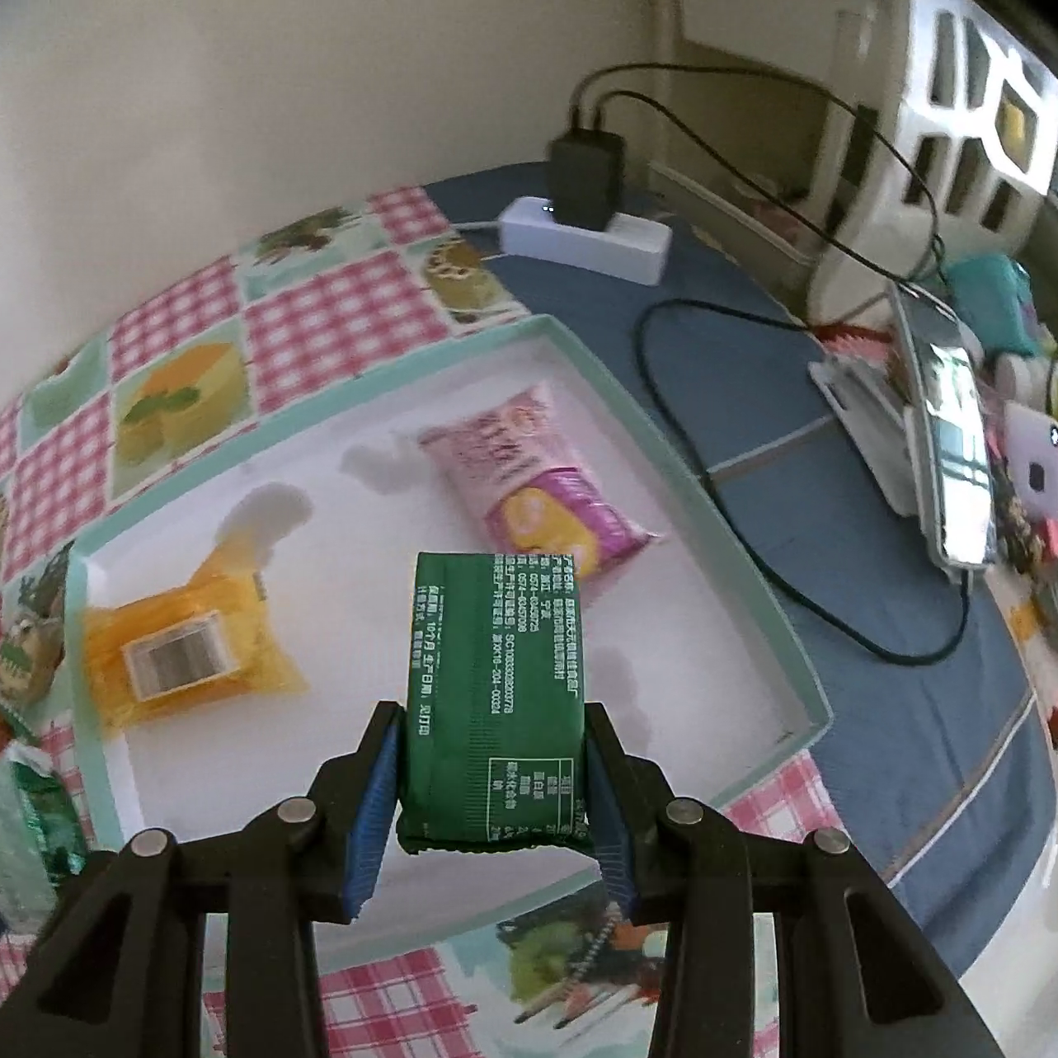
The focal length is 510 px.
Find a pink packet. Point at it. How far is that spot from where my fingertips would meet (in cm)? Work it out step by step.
Where the fingertips would meet: at (487, 721), depth ≈ 12.9 cm
Pink packet: at (509, 459), depth ≈ 19.2 cm
Ahead = object depth - fingertip depth = 19.2 - 12.9 = 6.3 cm
Right of the fingertips ≈ 0.9 cm
Down from the fingertips ≈ -8.3 cm
Distance = sqrt(ahead^2 + right^2 + down^2) = sqrt(6.3^2 + 0.9^2 + (-8.3)^2) = 10.5 cm
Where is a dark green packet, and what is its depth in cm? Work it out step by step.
Pixel: (496, 698)
Edge pixels: (408, 703), (582, 701)
Size in the image = sqrt((582 - 408)^2 + (703 - 701)^2) = 174 px
True size ≈ 3.9 cm
Depth = focal length * true size / size in the image = 510 * 3.9 / 174 = 11.4 cm
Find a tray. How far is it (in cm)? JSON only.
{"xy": [697, 664], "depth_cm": 19.1}
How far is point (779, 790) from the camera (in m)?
0.169
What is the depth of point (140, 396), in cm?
29.2
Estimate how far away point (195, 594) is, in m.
0.174
